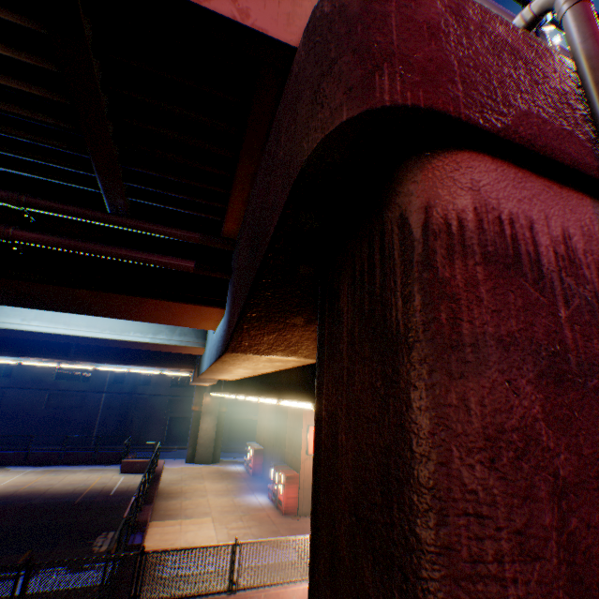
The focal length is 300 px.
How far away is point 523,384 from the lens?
55.5 inches

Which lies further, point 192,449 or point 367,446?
point 192,449

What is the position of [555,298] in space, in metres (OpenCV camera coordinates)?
(1.42, 0.00, 1.67)

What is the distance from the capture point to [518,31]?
229 centimetres

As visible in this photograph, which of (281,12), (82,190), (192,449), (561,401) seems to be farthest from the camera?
(192,449)

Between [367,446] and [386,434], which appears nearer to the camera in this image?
[386,434]

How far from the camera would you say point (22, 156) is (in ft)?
13.5

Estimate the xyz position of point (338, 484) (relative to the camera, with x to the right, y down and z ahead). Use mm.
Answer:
(247, 1163, 1889)

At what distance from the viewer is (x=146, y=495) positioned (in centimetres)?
1566

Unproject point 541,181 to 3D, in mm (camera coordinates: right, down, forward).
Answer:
(1581, -771, 1959)

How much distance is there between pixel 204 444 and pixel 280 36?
101 feet

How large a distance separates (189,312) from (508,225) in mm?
5117

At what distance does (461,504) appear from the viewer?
123 centimetres

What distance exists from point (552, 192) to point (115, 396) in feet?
146

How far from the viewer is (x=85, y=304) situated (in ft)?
17.8

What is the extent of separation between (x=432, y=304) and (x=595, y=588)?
131 cm

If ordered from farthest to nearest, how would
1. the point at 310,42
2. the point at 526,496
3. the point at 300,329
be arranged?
the point at 300,329 > the point at 310,42 > the point at 526,496

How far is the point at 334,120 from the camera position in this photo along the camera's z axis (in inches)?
66.6

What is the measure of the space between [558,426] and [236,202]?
4.29 metres

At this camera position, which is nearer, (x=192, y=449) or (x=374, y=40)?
(x=374, y=40)

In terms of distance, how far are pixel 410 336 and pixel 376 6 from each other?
2.03m

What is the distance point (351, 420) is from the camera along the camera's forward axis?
1.86 metres

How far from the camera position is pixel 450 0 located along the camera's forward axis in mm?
2034
